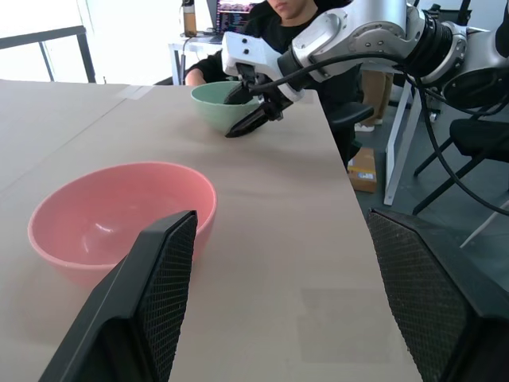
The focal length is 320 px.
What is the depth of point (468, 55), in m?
0.337
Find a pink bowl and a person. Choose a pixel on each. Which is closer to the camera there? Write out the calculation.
Pink bowl: pixel (119, 216), depth ≈ 30.2 cm
Person: pixel (294, 17), depth ≈ 89.6 cm
Depths: 30.2 < 89.6
Closer to the camera: pink bowl
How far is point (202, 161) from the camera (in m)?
0.432
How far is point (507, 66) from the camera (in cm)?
31.0
